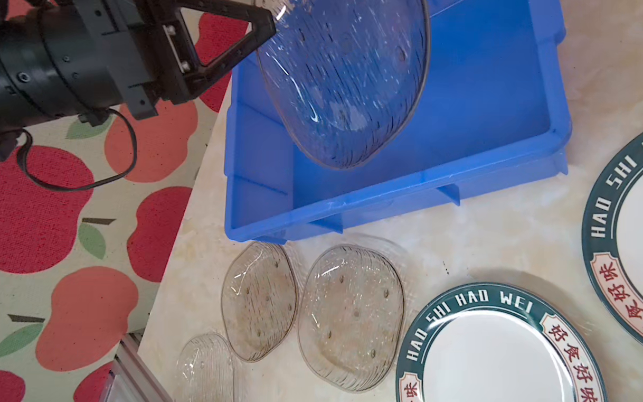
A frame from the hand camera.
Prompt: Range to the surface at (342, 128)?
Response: 27.1 centimeters

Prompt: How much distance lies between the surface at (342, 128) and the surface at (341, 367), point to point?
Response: 26.3 centimeters

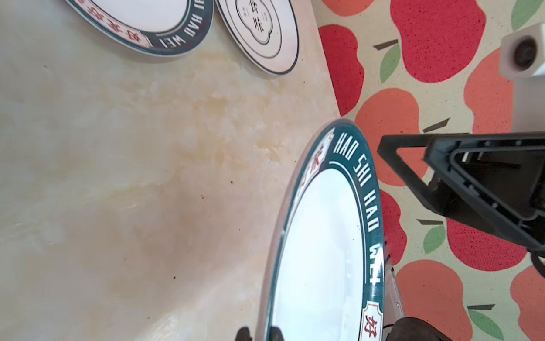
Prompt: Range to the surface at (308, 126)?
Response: 48.9 centimeters

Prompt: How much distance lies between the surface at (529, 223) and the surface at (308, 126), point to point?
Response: 33.6 centimeters

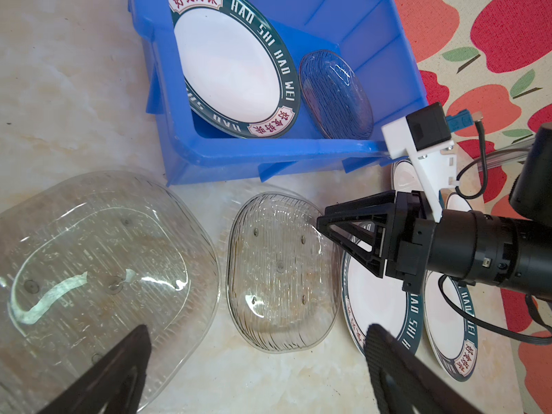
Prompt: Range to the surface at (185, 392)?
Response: 18.0 centimeters

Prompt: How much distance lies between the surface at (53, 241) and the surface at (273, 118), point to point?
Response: 22.9 centimeters

